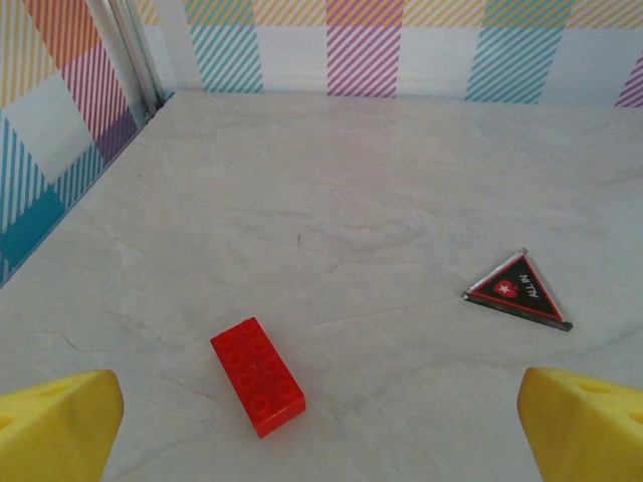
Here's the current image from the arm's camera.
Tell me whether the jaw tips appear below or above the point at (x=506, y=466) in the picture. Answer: above
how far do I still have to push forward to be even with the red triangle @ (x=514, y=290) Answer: approximately 16.3cm
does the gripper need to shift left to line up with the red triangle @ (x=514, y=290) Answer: no
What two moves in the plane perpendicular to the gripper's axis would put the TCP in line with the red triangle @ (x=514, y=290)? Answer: 13.9cm to the right and 7.8cm down
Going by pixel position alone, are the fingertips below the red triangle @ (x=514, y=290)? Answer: yes
